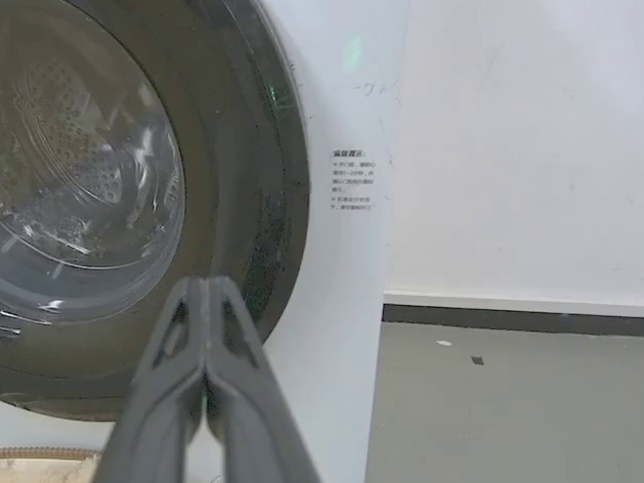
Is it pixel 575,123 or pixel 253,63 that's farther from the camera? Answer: Pixel 575,123
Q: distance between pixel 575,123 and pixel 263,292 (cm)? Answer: 65.6 centimetres
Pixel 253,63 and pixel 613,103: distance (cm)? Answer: 68.9 centimetres
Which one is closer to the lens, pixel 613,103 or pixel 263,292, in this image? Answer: Pixel 263,292
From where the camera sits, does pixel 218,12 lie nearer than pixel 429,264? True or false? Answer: True
